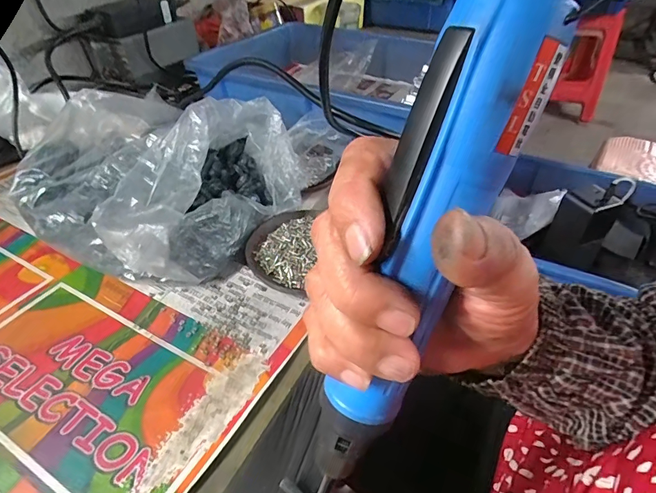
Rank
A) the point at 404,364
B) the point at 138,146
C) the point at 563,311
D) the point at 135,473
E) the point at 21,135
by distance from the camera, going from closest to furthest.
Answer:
the point at 404,364, the point at 563,311, the point at 135,473, the point at 138,146, the point at 21,135

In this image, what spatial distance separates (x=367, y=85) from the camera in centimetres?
75.5

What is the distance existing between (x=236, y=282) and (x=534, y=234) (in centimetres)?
43.4

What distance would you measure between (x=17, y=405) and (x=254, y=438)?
0.169m

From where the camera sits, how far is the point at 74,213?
0.390 m

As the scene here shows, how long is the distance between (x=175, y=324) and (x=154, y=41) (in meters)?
0.562

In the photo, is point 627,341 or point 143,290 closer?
point 627,341

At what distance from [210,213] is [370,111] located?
0.834 ft

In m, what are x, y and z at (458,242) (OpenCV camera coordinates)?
(0.033, -0.001, 0.102)

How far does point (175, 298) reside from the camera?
0.349 m

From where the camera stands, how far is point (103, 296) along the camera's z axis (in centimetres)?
35.2

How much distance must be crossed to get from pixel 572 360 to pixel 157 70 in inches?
27.07

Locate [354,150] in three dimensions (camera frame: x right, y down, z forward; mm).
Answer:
(9, -32, 138)

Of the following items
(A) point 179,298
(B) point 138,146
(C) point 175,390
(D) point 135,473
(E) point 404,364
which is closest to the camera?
(E) point 404,364

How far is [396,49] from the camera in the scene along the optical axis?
0.744m

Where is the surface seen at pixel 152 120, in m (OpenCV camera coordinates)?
(-0.217, -0.156, 0.502)

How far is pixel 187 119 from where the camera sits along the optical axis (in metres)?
0.415

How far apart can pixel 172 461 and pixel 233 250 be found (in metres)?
0.179

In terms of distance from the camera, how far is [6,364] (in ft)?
0.984

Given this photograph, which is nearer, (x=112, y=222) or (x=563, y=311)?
(x=563, y=311)

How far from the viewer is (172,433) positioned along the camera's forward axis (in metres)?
0.259

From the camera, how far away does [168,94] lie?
679 mm

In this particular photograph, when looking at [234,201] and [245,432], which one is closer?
[245,432]
